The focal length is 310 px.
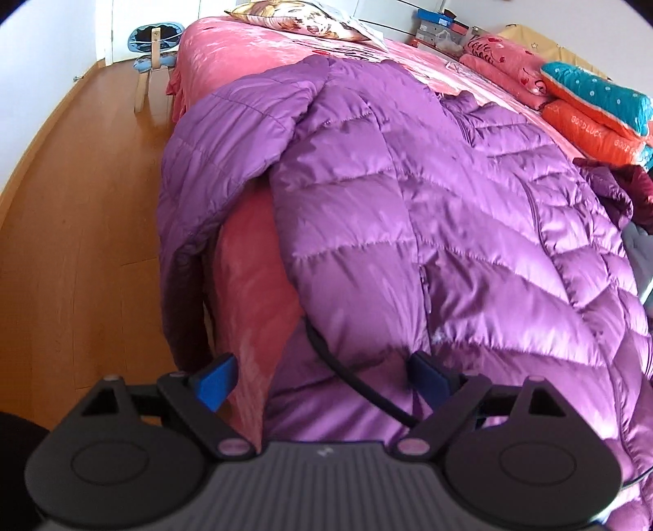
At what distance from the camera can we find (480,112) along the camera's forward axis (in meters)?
0.374

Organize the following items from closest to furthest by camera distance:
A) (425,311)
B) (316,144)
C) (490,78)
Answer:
(425,311) < (316,144) < (490,78)

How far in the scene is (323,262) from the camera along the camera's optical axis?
0.164 m

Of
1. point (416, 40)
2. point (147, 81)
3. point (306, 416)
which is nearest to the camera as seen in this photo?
point (306, 416)

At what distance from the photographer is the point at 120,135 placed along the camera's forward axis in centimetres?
95.0

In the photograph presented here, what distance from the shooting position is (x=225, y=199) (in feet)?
0.682

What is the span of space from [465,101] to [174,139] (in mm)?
431

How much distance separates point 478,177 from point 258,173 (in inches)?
7.08

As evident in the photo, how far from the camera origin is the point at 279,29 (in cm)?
61.9

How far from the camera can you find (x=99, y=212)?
2.327 feet

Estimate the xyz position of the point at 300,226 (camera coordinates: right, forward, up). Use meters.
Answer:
(-0.015, 0.178, 0.037)

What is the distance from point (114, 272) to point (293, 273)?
26.66 inches

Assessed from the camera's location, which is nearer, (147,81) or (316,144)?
(316,144)

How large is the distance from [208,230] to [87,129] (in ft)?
4.711

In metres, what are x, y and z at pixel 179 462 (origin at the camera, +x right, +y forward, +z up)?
(-0.031, 0.052, -0.037)

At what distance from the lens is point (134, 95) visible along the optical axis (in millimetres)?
1192

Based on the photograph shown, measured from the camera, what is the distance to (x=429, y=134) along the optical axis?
0.235 metres

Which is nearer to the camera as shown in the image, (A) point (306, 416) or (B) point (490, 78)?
(A) point (306, 416)

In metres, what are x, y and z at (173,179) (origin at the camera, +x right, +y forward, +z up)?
(-0.139, 0.241, 0.100)

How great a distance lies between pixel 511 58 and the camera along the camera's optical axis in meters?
1.061

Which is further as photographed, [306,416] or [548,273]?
[548,273]

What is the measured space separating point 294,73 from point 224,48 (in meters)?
0.318

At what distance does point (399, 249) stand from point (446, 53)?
239.3cm
